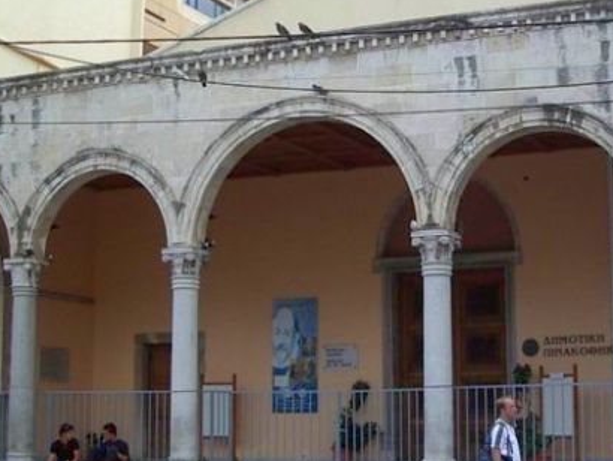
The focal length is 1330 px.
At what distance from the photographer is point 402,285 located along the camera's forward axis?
886 inches

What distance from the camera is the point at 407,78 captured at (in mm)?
17783

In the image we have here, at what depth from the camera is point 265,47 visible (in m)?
18.7

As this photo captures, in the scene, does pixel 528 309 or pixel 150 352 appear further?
pixel 150 352

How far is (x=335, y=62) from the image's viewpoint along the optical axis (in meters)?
18.3

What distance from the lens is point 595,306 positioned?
67.5 ft

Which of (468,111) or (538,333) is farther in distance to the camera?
(538,333)

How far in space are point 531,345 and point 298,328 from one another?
4.29 metres

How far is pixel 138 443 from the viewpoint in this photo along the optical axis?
23.5 metres

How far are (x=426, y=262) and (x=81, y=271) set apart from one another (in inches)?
383

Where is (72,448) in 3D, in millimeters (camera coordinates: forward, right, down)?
(19898, -3419, 3183)

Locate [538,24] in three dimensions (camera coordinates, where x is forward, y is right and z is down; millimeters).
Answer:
(16894, 2981, -2638)

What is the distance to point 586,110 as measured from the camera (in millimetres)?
16647

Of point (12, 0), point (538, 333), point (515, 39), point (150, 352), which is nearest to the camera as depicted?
point (515, 39)

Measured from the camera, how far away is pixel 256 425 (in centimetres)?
2280

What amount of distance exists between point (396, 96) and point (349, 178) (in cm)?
536

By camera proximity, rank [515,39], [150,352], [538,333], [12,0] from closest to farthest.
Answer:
[515,39]
[538,333]
[150,352]
[12,0]

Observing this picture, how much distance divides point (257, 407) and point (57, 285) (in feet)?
14.9

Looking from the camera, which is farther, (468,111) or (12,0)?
(12,0)

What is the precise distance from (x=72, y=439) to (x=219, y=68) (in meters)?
5.86

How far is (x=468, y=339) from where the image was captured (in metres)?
21.9

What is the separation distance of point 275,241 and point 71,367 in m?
4.61

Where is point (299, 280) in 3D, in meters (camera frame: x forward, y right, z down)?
(23.34, -0.11, 0.87)
